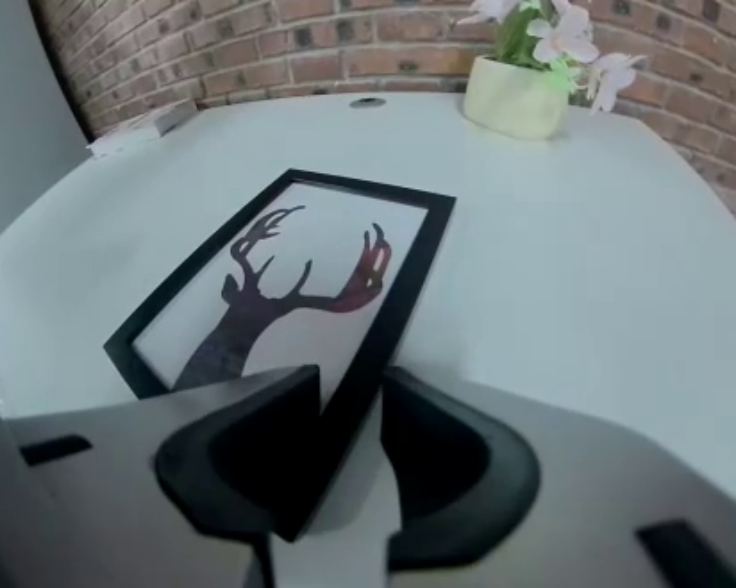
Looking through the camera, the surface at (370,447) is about 4.4 in away.
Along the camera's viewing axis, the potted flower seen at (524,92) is 8.1 in out.
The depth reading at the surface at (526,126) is 9.2 in.
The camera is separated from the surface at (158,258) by 7.6 in.
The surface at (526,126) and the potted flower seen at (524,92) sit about 1.5 in from each other.
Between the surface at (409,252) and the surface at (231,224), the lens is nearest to the surface at (409,252).
